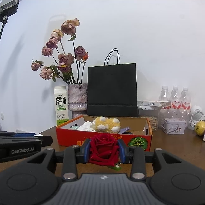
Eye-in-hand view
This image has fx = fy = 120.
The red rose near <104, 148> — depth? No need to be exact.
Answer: 5 inches
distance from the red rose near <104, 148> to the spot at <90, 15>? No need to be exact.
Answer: 34 inches
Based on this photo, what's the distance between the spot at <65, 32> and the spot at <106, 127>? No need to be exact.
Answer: 17 inches
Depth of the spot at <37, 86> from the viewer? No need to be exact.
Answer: 34 inches
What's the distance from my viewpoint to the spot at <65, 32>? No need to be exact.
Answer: 17 inches
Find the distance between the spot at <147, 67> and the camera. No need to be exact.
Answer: 24 inches
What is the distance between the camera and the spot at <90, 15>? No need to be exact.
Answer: 26 inches
